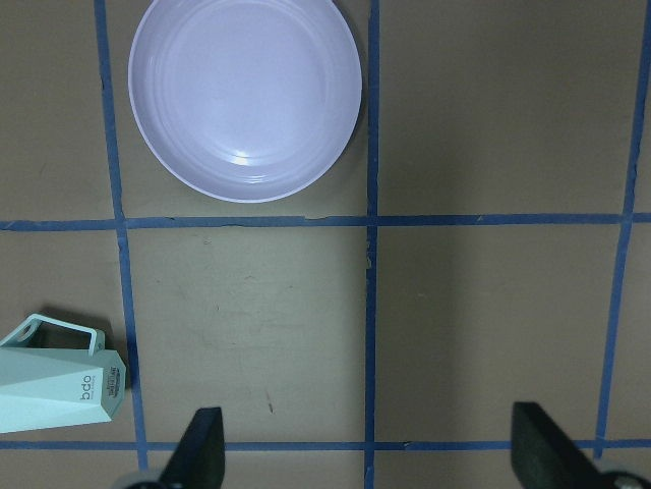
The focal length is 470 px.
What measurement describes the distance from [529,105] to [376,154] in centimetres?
14.4

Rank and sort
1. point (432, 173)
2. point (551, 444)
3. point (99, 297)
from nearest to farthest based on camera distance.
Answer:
point (551, 444), point (432, 173), point (99, 297)

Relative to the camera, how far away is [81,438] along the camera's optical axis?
1.647 feet

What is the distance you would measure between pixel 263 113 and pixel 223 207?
0.314 feet

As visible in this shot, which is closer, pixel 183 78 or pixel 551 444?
pixel 551 444

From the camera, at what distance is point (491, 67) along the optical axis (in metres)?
0.421

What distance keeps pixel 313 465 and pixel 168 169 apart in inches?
13.30

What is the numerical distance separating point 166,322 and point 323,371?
0.547ft

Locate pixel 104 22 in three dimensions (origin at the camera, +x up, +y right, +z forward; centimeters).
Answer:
(19.9, -19.9, 41.8)

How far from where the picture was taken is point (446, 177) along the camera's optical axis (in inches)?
17.38

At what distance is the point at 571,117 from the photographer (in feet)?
1.408

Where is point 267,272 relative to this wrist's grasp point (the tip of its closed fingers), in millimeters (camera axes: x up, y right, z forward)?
(32, -73, 303)

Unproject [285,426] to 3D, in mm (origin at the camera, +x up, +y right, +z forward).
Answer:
(-189, -45, 496)

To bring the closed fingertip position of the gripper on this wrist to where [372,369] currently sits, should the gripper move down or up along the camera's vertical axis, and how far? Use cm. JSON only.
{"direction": "down", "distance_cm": 6.8}

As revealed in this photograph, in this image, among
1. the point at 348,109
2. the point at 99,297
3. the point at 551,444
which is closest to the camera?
the point at 551,444

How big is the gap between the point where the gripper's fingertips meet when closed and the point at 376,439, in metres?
0.369

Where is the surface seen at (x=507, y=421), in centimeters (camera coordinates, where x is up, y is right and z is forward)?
(-18.2, 18.6, 49.1)

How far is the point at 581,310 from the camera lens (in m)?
0.465

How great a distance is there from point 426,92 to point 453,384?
0.289m

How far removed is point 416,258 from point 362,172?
98 mm

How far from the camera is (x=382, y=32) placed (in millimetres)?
416

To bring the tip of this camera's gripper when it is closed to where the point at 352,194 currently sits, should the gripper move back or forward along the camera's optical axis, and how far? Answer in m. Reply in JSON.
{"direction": "forward", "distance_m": 0.285}

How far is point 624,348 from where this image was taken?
0.473m

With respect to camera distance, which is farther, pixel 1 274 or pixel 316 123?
pixel 1 274

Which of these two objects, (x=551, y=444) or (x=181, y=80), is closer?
(x=551, y=444)

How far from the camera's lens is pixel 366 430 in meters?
0.495

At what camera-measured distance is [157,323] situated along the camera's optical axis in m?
0.475
